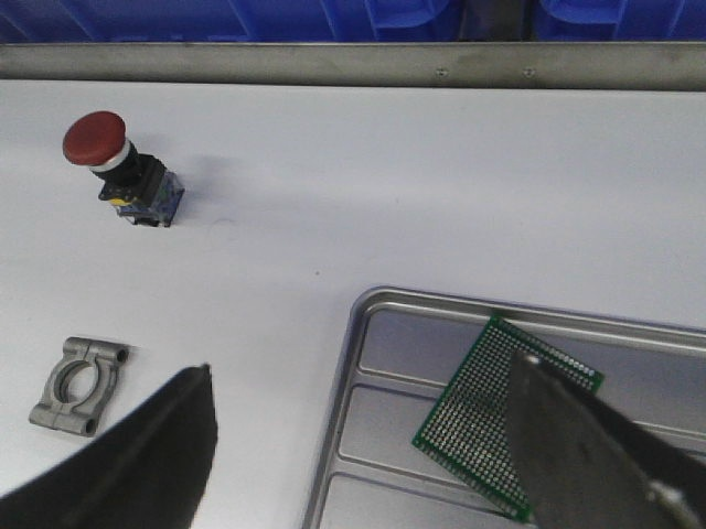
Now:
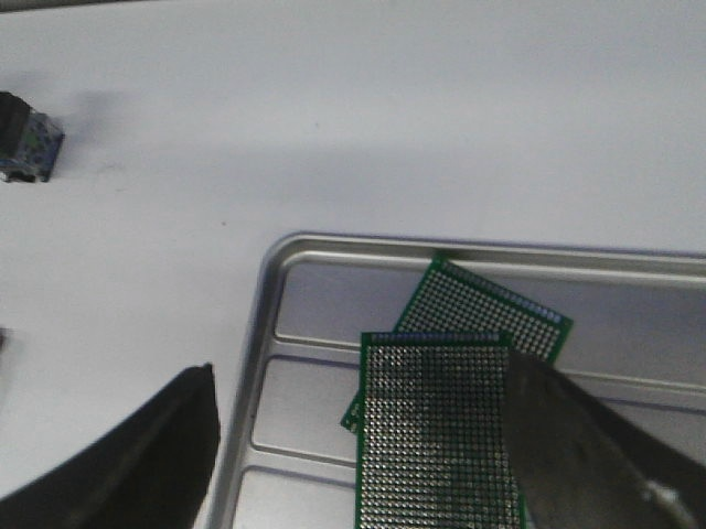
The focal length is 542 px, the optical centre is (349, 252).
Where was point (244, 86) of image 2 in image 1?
[336, 163]
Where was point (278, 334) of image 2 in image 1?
[361, 367]
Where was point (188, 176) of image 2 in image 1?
[287, 232]
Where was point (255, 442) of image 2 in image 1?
[341, 453]
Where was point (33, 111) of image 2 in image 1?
[167, 171]
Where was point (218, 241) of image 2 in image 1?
[312, 288]
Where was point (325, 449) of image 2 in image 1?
[399, 463]
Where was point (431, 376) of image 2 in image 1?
[488, 410]
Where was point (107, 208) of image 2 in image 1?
[219, 253]
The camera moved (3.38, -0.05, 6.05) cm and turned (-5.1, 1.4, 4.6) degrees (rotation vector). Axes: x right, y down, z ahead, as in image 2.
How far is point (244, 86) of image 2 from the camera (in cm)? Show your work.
Same point in image 1: (336, 163)
Lens distortion: small
With the camera's turn undone = (336, 163) rotated by (5.1, -1.4, -4.6) degrees = (313, 114)
Parallax in x = 313 − 244 = 69 px
Pixels from centre = 313 − 349 = -36 px
Depth = (focal length × move right − pixels from centre × move ahead) ÷ parallax = (542 × 3.38 − (-36) × 6.05) ÷ 69 = (1831.96 − (-217.8)) ÷ 69 = 2049.76 ÷ 69 = 29.7 cm
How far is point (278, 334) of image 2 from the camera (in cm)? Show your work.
Same point in image 1: (361, 367)
Lens distortion: small
With the camera's turn undone = (361, 367) rotated by (5.1, -1.4, -4.6) degrees = (355, 317)
Parallax in x = 355 − 278 = 77 px
Pixels from centre = 355 − 349 = 6 px
Depth = (focal length × move right − pixels from centre × move ahead) ÷ parallax = (542 × 3.38 − 6 × 6.05) ÷ 77 = (1831.96 − 36.3) ÷ 77 = 1795.66 ÷ 77 = 23.3 cm
